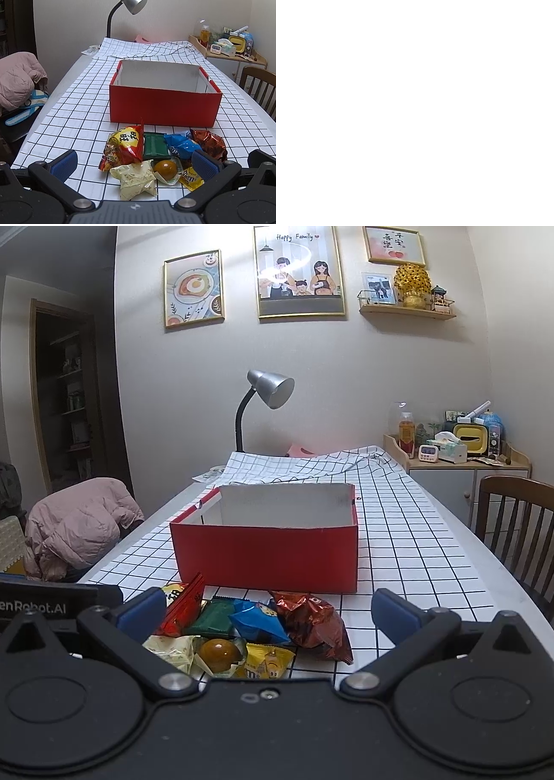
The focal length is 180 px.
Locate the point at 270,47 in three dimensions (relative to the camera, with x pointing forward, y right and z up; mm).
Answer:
(1046, 1049, 499)

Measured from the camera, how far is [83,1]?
108.9 centimetres

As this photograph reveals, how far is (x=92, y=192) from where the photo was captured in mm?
284

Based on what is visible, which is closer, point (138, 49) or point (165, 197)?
point (165, 197)

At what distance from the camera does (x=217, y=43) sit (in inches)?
45.39

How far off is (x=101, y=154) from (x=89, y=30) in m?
1.146

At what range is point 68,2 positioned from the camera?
3.538ft

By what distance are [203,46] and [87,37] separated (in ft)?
2.791

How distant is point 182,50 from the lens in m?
1.096

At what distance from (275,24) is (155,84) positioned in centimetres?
119.8

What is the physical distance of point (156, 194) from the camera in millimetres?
285

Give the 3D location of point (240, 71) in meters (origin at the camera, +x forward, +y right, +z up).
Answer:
(1.130, 0.756, 0.296)

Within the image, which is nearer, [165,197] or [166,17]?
[165,197]

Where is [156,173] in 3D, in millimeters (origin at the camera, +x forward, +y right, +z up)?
(302, 34, -109)

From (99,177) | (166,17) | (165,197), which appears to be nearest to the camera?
(165,197)

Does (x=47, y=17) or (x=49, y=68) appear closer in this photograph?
(x=47, y=17)

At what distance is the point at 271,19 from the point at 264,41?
20.2 centimetres

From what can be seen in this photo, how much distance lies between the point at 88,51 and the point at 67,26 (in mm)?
385

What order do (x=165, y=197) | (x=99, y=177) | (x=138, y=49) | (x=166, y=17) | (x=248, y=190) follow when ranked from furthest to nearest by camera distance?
1. (x=166, y=17)
2. (x=138, y=49)
3. (x=99, y=177)
4. (x=165, y=197)
5. (x=248, y=190)

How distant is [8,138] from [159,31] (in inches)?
49.89

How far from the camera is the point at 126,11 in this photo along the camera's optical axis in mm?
1173

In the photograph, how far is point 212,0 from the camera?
3.743 feet

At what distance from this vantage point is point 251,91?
3.433 feet
